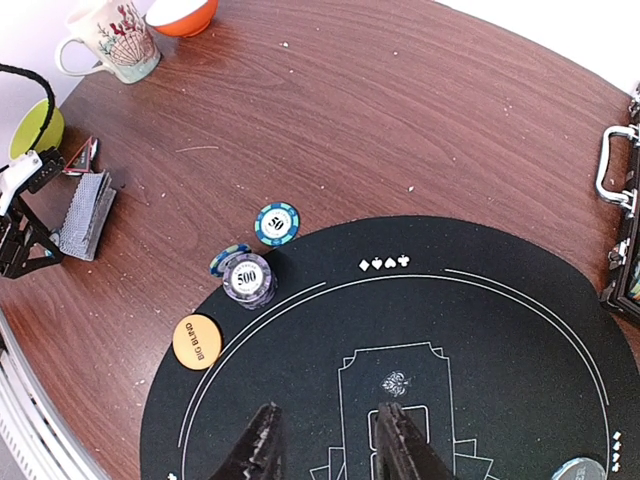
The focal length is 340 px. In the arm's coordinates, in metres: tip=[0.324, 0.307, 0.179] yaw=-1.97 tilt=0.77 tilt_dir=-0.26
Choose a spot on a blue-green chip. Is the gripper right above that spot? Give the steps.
Blue-green chip: at (278, 219)
Going straight down, the gripper lands at: (359, 380)
Offset right in the image: about -0.066 m
Offset up in the image: about 0.138 m
Image right, in the arm's axes = (cos(yaw), sin(yaw)) = (cos(-1.97), sin(-1.97)) = (-0.389, -0.921)
Image up, in the arm's axes = (-sin(yaw), cos(yaw)) = (0.921, -0.389)
Move = offset right * image right + offset up * image up = -0.066 * (-0.389, -0.921) + 0.138 * (0.921, -0.389) = (0.153, 0.007) m
New position = tip + move = (0.324, 0.307) + (0.153, 0.007) = (0.477, 0.314) m
Distance to move = sqrt(0.153^2 + 0.007^2) = 0.153 m
Lined up (within 0.02 m)? 0.153 >= 0.02, so no
